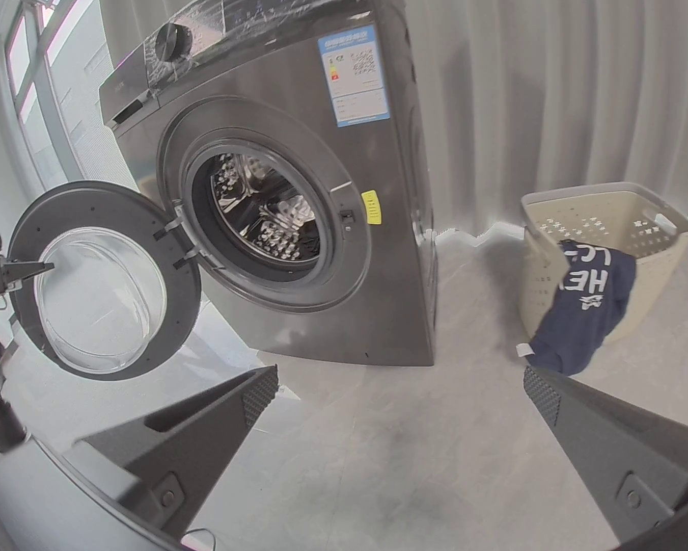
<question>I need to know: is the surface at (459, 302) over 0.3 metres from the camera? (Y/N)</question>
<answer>Y</answer>
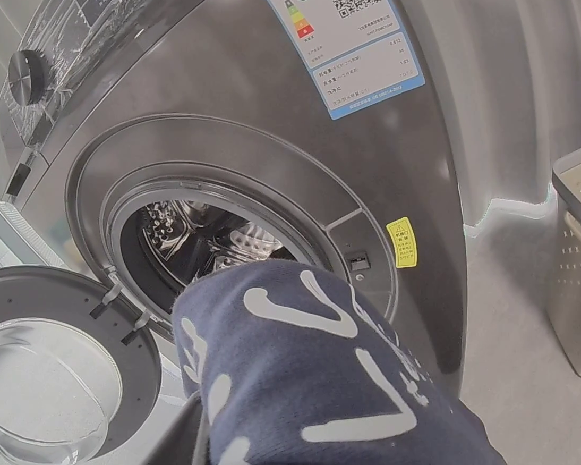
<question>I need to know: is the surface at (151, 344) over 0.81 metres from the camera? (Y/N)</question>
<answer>N</answer>
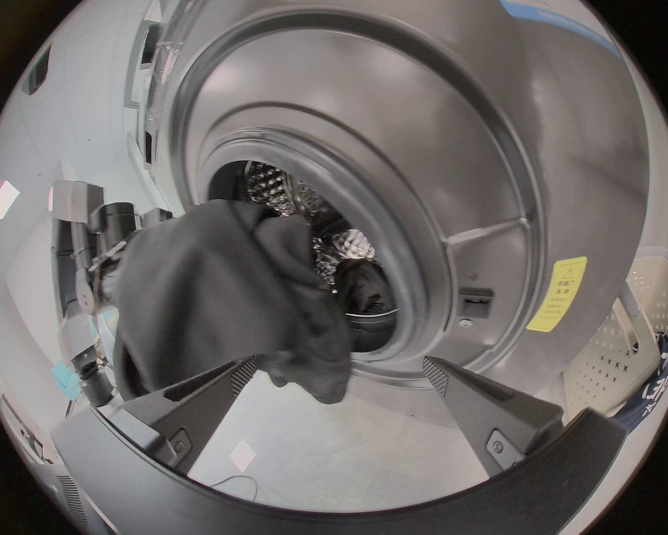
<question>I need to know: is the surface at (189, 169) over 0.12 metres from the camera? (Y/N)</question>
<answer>Y</answer>
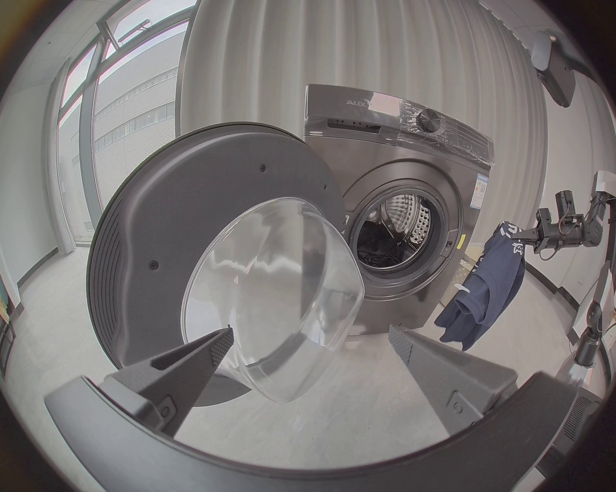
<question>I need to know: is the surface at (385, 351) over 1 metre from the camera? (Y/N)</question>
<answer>N</answer>
